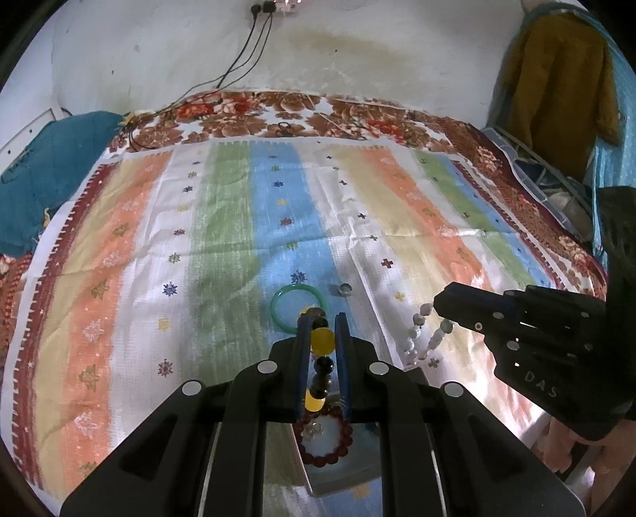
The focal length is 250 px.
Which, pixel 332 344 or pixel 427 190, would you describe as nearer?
pixel 332 344

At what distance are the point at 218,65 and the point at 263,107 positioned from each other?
0.256 meters

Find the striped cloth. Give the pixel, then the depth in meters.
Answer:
(223, 247), 0.362 meters

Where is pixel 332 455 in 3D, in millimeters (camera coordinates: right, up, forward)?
(11, -203, 199)

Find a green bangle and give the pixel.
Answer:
[298, 308]

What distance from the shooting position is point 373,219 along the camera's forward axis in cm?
45.4

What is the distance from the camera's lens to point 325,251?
0.385 metres

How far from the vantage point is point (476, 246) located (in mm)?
473

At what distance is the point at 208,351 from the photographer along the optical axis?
0.824 feet

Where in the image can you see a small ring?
[345,289]

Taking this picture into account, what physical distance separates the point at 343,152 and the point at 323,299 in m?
0.467

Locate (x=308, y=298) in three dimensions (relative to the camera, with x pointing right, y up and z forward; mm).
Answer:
(-19, -49, 330)

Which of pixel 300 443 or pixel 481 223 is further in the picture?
pixel 481 223

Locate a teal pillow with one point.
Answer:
[48, 175]

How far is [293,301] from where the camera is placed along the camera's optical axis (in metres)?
0.325

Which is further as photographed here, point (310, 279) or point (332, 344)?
point (310, 279)

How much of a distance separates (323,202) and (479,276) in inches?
13.68

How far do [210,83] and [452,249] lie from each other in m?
0.938

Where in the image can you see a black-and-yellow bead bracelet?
(322,346)

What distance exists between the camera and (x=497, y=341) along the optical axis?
0.093 meters

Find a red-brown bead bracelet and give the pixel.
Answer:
(326, 438)

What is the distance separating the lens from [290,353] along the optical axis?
0.293 feet

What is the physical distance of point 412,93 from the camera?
2.777 feet
